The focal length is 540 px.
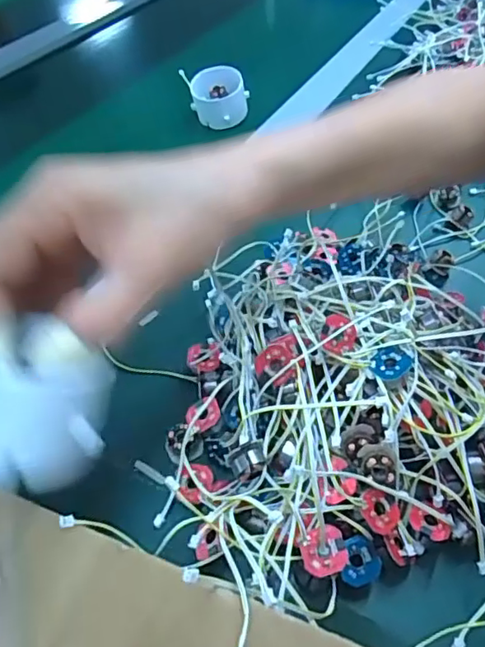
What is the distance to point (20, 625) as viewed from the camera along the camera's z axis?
208 mm

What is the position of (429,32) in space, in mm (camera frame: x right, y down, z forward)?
(207, -324, 567)

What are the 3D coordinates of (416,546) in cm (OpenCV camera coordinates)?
(8.3, 10.4, 26.5)

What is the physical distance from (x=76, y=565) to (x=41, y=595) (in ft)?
0.049

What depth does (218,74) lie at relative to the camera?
51.1 centimetres

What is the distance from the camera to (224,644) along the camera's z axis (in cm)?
20.6

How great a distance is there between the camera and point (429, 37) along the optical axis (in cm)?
55.5

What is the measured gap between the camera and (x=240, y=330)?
0.308 meters

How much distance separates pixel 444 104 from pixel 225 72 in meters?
0.298

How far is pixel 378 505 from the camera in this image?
25.9cm

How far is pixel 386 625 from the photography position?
247mm

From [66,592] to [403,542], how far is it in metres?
0.150

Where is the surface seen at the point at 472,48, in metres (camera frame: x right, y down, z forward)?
(0.240, -0.290, 0.536)

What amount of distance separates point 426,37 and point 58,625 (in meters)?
0.612

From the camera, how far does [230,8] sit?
918 mm

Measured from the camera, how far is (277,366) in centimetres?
27.3
